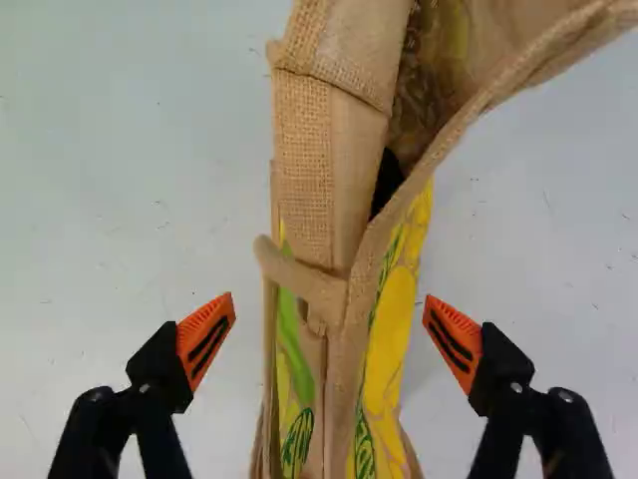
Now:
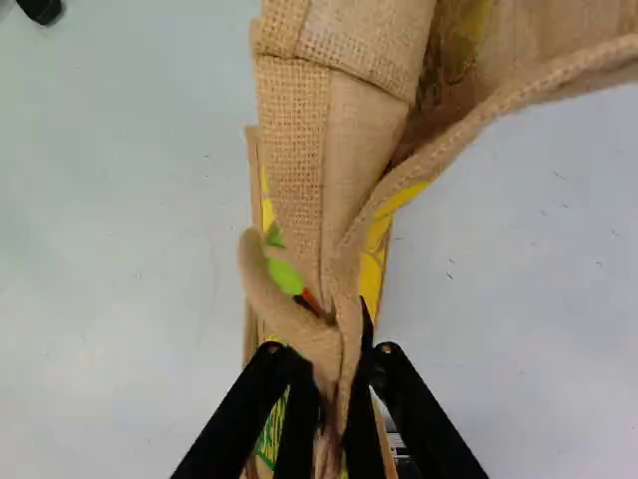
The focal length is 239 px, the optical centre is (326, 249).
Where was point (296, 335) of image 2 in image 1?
moved
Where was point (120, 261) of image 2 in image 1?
[55, 335]
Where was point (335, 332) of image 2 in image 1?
moved
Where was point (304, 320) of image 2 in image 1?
moved
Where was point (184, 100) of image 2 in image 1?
[126, 129]
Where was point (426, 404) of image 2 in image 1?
on the gripper
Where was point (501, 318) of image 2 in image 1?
hidden
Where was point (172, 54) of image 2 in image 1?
[109, 70]
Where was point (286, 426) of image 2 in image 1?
on the gripper
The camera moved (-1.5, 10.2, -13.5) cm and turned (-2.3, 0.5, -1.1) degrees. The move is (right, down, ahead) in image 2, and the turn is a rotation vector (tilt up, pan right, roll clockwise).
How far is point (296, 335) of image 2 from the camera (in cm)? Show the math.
In image 1: it moved, so can't triangulate
Estimated depth ≈ 11.4 cm
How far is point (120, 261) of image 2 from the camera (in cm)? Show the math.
In image 1: (55, 335)
Lens distortion: too large to triangulate
Estimated depth ≈ 55.8 cm
